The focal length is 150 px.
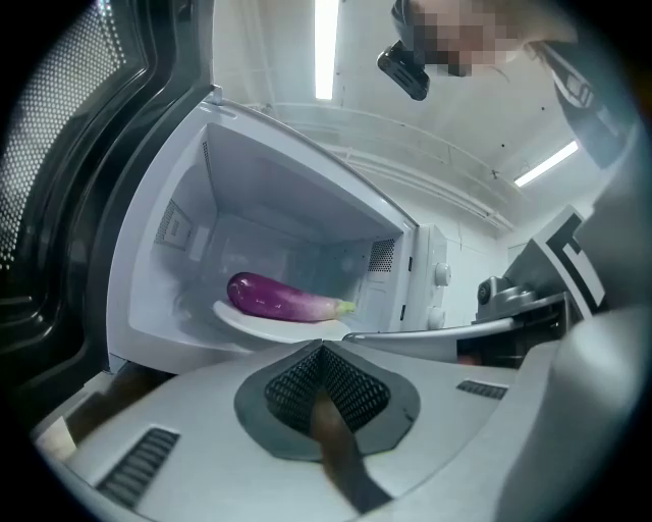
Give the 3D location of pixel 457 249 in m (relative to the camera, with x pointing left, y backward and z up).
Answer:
(-2.414, -2.339, 0.216)

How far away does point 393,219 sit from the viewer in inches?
8.13

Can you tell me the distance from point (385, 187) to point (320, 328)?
110.44 inches

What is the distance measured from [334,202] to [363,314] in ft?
0.592

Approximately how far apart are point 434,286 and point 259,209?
0.342 meters

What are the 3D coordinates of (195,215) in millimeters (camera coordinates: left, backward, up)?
(216, -202, 74)

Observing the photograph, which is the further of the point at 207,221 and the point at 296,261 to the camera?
the point at 296,261

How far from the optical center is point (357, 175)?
168 millimetres

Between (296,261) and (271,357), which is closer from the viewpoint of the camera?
(271,357)

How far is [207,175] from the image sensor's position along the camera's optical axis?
14.8 cm

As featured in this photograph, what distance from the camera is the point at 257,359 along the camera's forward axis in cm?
7.2

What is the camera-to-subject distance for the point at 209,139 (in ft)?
0.329

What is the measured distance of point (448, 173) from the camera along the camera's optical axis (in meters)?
2.094

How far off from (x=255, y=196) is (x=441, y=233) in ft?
1.072

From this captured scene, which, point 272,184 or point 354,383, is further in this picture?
point 272,184

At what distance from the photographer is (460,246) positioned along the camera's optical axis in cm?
235.6

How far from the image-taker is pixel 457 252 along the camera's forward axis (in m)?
2.329

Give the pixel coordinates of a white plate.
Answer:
[267,324]

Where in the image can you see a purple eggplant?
(281, 298)
